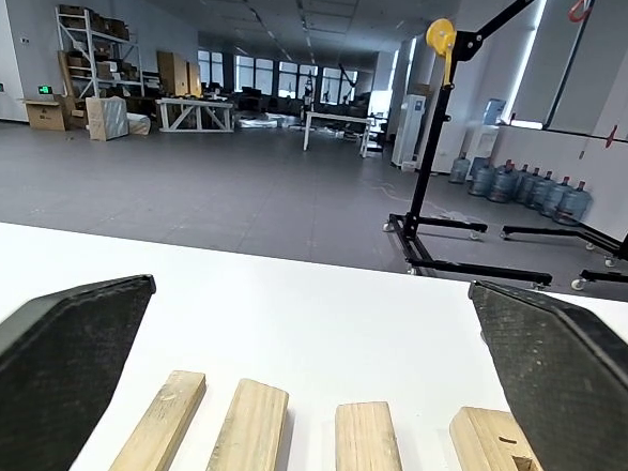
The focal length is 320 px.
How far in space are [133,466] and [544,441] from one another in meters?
0.19

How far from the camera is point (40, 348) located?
5.6 cm

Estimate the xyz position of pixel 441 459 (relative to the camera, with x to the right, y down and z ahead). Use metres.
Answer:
(0.083, 0.146, 0.200)

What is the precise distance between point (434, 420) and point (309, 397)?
9.2 cm

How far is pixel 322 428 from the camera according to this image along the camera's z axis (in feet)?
0.69

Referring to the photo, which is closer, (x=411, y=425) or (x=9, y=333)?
(x=9, y=333)

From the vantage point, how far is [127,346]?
3.34 inches

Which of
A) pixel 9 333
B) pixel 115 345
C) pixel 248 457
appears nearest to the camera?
pixel 9 333

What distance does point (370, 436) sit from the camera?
0.600ft

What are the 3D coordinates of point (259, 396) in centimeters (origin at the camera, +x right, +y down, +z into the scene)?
(-3.6, 10.7, 21.0)

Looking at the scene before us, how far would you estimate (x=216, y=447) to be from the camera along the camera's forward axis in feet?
0.57

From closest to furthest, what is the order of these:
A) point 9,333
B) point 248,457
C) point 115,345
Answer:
point 9,333 → point 115,345 → point 248,457

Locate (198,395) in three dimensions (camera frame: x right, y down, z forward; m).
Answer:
(-0.081, 0.113, 0.223)

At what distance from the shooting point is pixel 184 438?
19.4 cm

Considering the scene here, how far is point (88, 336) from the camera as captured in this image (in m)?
0.07

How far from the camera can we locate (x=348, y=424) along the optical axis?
191mm

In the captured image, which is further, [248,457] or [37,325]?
[248,457]

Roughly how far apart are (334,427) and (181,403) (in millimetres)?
103

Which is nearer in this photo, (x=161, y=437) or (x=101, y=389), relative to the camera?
(x=101, y=389)

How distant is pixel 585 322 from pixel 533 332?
0.033 ft

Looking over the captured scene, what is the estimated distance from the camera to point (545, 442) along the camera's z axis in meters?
0.07

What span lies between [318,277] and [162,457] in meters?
0.25

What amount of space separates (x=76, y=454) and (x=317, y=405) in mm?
190
